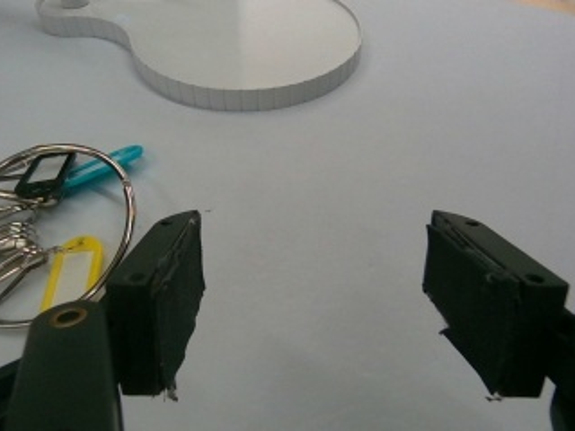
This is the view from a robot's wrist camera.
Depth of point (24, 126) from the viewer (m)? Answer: 0.231 m.
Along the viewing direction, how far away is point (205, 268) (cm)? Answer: 17.4 cm.
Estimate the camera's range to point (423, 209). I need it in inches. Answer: 7.8 in.
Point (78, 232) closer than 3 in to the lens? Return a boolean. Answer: False
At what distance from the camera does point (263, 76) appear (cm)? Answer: 24.5 cm.
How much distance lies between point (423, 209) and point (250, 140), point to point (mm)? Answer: 103 mm.
